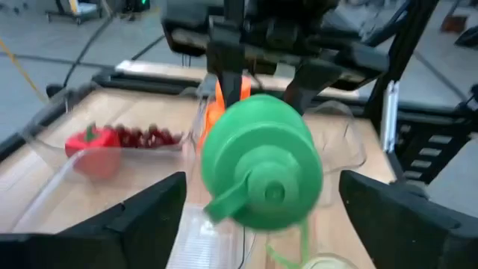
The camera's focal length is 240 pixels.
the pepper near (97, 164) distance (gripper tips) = 344 millimetres
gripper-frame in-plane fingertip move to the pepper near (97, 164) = left by 229 millimetres and down by 109 millimetres
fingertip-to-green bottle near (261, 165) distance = 7 millimetres
